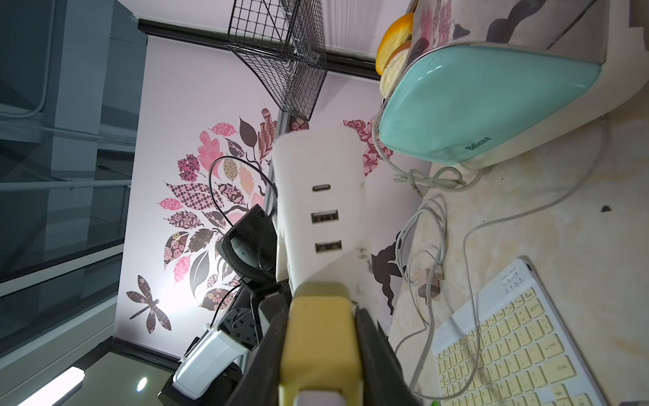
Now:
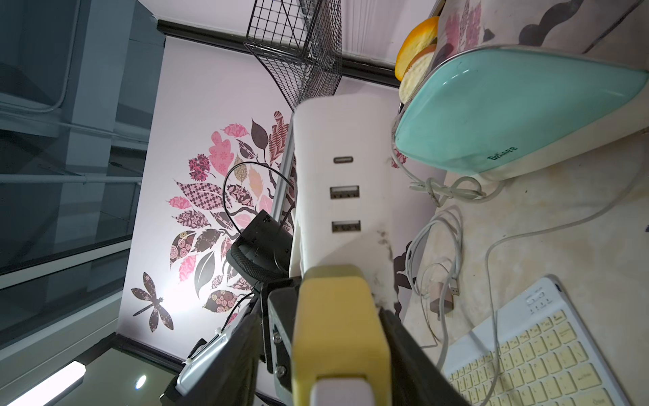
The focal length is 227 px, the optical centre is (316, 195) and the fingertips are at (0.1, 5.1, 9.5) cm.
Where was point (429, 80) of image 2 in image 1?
[405, 76]
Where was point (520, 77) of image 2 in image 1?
[488, 71]
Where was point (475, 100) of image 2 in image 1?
[451, 94]
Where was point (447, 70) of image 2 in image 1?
[421, 66]
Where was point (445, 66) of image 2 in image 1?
[418, 62]
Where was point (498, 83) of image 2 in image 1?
[469, 77]
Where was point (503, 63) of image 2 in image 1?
[472, 59]
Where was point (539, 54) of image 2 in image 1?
[505, 50]
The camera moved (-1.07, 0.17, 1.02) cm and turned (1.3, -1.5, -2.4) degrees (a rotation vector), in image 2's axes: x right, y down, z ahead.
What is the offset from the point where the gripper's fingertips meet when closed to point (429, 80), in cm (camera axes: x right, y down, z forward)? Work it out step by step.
Same point in image 1: (405, 76)
Lens distortion: small
Without the rotation = (405, 76) rotated by (-1.3, 1.5, 2.4) degrees = (416, 85)
Shift in x = 416 − 429 = -13 px
Pixels from centre = 416 − 316 = 100 px
Depth = (focal length × move right − pixels from centre × move ahead) ÷ shift = (227 × (-1.07) − 100 × 1.02) ÷ (-13) = (-242.89 − 102) ÷ (-13) = -344.89 ÷ (-13) = 26.5 cm
Right of the camera ≈ 13.2 cm
Down from the camera ≈ -12.5 cm
Offset = (right, down, depth) − fingertips = (13.2, -12.5, 26.5) − (0.1, 5.1, 9.5) = (13.1, -17.6, 17.0) cm
Between the fingers? no
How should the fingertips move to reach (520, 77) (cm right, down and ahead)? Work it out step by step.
Same point in image 1: (488, 71)
Lens distortion: small
Without the rotation = (488, 71) rotated by (-1.3, 1.5, 2.4) degrees = (500, 83)
Shift in x = 500 − 520 = -20 px
Pixels from centre = 500 − 316 = 184 px
Depth = (focal length × move right − pixels from centre × move ahead) ÷ shift = (227 × (-1.07) − 184 × 1.02) ÷ (-20) = (-242.89 − 187.68) ÷ (-20) = -430.57 ÷ (-20) = 21.5 cm
Right of the camera ≈ 19.3 cm
Down from the camera ≈ -10.5 cm
Offset = (right, down, depth) − fingertips = (19.3, -10.5, 21.5) − (0.1, 5.1, 9.5) = (19.2, -15.6, 12.0) cm
Between the fingers? no
